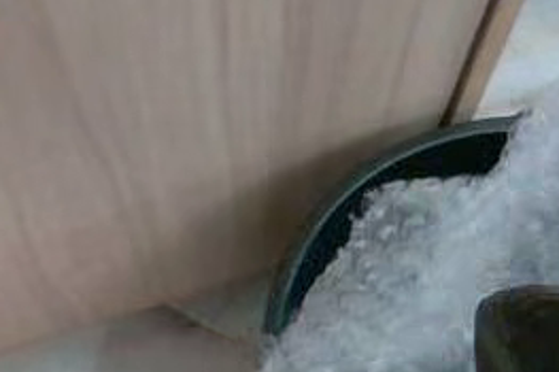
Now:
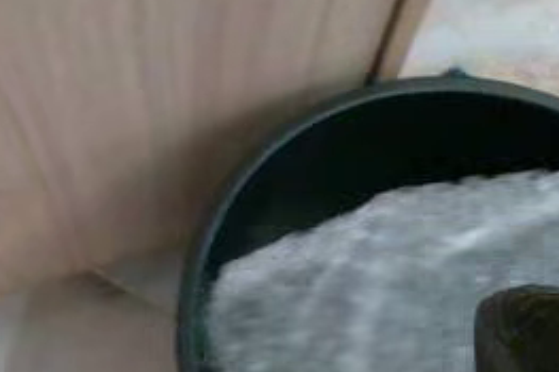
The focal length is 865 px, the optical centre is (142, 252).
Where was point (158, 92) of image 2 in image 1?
[239, 136]
